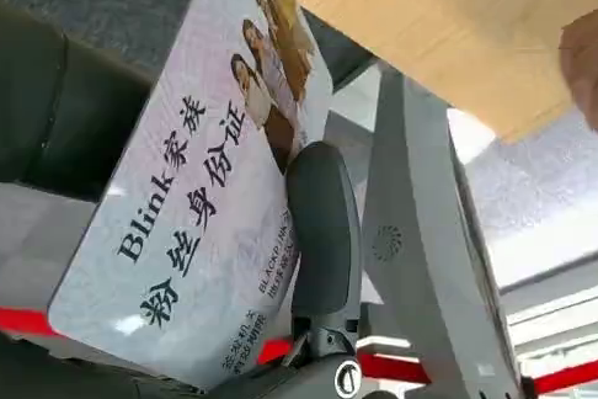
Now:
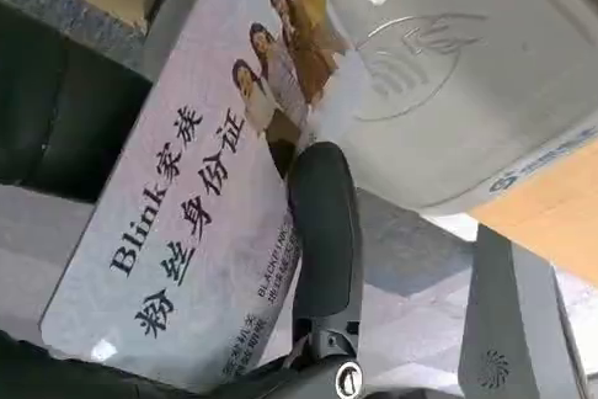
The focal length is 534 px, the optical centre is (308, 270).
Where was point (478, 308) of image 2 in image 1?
[375, 189]
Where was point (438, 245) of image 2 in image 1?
[351, 143]
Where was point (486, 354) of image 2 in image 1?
[382, 228]
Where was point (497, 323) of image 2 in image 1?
[392, 200]
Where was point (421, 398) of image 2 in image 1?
[363, 313]
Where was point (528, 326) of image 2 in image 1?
[420, 201]
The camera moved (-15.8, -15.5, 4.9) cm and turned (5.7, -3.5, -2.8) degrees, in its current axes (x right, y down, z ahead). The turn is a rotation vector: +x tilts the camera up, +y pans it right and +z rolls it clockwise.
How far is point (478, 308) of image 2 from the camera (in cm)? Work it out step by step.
Match in image 1: (375, 189)
Lens distortion: small
Corrected for the turn = (375, 189) rotated by (-5.7, 3.5, 2.8) degrees = (410, 246)
Disparity in x = 410 - 478 = -68 px
Pixels from centre = 410 - 308 = 102 px
Depth = (focal length · move right - pixels from centre · move ahead) / disparity = (534 · (-15.8) - 102 · 4.9) / (-68) = (-8437.2 - 499.8) / (-68) = -8937 / (-68) = 131.4 cm
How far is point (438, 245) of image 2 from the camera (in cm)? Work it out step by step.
Match in image 1: (351, 143)
Lens distortion: small
Corrected for the turn = (351, 143) rotated by (-5.7, 3.5, 2.8) degrees = (388, 200)
Disparity in x = 388 - 438 = -50 px
Pixels from centre = 388 - 308 = 80 px
Depth = (focal length · move right - pixels from centre · move ahead) / disparity = (534 · (-15.8) - 80 · 4.9) / (-50) = (-8437.2 - 392) / (-50) = -8829.2 / (-50) = 176.6 cm
